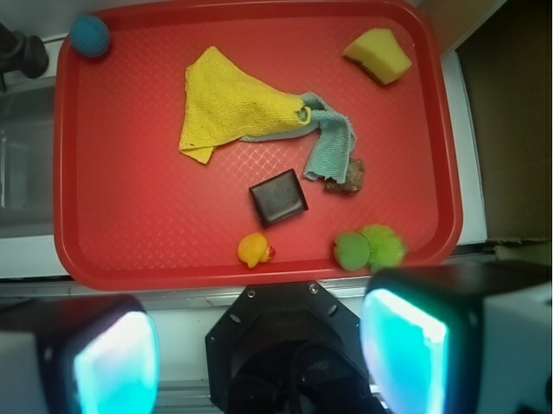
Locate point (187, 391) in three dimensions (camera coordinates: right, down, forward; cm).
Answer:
(-7.6, 18.1, 27.6)

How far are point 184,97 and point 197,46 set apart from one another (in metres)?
0.06

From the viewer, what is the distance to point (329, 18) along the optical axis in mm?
303

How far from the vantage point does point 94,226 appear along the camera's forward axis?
0.932 ft

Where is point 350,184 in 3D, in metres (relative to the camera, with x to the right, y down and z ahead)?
(0.083, -0.026, 0.270)

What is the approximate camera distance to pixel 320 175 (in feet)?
0.92

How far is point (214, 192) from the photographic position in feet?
0.95

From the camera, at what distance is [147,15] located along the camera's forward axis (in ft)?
0.96

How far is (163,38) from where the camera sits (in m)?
0.30

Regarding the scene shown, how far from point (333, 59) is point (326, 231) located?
18.6cm

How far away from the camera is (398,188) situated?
0.966 feet

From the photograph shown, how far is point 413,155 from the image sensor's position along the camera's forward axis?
297 mm

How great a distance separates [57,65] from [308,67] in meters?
0.27

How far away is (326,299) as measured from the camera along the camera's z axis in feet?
0.86

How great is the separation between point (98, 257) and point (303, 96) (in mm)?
261

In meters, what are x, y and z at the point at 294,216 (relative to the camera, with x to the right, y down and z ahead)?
(0.032, 0.006, 0.289)

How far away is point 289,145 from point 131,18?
221mm

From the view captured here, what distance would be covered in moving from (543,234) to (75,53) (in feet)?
1.66
